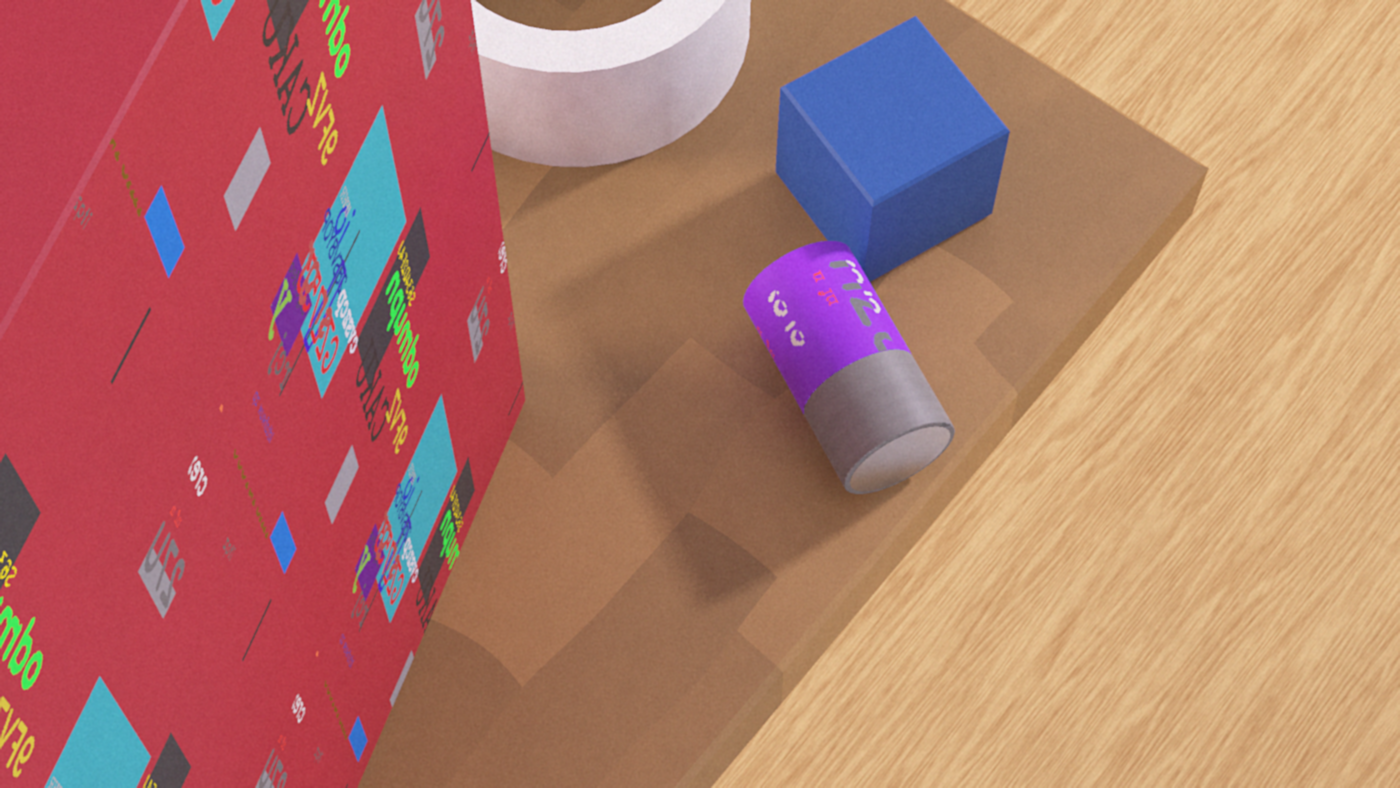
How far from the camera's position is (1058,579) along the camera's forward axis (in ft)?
4.907

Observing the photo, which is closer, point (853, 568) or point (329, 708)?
point (329, 708)

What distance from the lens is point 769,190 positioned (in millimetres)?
690

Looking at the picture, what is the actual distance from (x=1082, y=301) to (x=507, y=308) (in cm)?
17.0

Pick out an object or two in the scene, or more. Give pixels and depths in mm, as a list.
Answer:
- cube [890,148]: 644 mm

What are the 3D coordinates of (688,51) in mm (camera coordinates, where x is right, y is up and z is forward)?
(-3, 95, 663)

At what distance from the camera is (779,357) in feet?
2.110

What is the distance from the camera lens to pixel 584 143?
0.682 m

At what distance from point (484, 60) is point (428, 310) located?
139mm

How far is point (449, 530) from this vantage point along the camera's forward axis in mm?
619

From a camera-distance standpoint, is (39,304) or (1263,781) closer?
(39,304)

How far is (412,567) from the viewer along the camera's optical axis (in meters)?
0.594

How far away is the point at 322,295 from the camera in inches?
18.10

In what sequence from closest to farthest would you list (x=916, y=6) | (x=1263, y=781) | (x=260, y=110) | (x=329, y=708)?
(x=260, y=110)
(x=329, y=708)
(x=916, y=6)
(x=1263, y=781)

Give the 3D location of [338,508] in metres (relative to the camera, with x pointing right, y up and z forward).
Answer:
(-0.078, -0.025, 0.515)

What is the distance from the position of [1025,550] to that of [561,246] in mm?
870

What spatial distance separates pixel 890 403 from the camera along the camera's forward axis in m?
0.622

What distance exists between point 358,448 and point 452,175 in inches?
2.46
